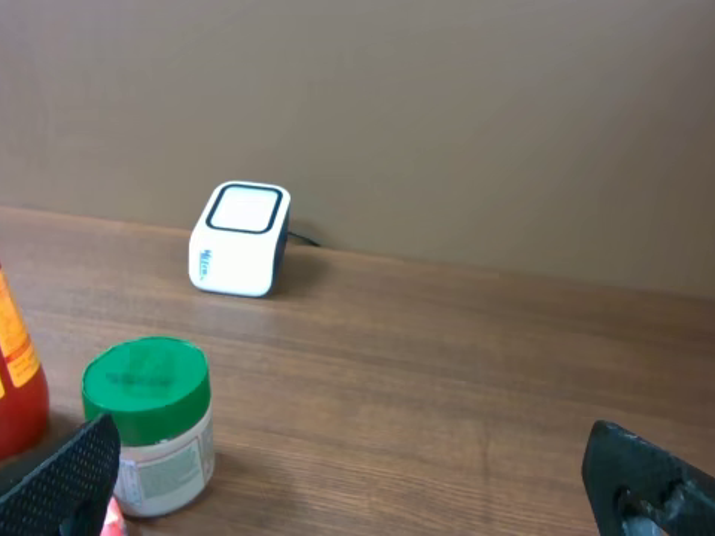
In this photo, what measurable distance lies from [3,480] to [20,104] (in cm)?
69.8

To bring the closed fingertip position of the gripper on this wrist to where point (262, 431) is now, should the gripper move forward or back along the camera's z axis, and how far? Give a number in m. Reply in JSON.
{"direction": "forward", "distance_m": 0.246}

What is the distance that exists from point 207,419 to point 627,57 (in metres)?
0.54

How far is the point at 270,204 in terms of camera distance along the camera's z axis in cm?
53.4

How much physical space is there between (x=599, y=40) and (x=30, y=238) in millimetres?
689

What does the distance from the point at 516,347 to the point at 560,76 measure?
29.9 centimetres

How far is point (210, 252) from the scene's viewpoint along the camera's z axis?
48.9 centimetres

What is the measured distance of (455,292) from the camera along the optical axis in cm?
56.1

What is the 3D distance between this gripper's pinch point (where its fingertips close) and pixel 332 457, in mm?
250

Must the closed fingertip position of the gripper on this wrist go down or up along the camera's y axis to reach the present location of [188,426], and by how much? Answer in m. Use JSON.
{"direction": "down", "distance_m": 0.049}

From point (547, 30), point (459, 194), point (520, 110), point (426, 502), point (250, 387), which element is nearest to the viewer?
point (426, 502)

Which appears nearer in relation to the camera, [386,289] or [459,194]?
[386,289]

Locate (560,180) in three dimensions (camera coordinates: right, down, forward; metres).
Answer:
(0.241, -0.103, 0.575)

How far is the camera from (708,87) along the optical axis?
1.691 feet

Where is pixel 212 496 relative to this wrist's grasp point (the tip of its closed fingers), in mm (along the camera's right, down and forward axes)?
(-86, 104, 195)

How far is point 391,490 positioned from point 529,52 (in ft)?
1.51

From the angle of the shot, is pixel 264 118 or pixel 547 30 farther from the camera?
pixel 264 118

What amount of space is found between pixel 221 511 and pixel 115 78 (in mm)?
521

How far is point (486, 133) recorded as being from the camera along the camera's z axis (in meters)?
0.56

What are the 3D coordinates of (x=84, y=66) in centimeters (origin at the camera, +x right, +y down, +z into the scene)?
(-33.0, -24.4, 57.4)

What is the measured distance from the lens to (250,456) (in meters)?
0.32

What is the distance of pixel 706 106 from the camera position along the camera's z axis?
1.719 ft

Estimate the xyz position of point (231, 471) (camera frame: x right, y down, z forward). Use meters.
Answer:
(-0.081, 0.130, 0.308)

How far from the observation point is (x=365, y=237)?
2.072 feet

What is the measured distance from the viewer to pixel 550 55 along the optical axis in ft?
1.70

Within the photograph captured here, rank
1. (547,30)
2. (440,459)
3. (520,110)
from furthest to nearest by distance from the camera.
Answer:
(520,110) > (547,30) > (440,459)
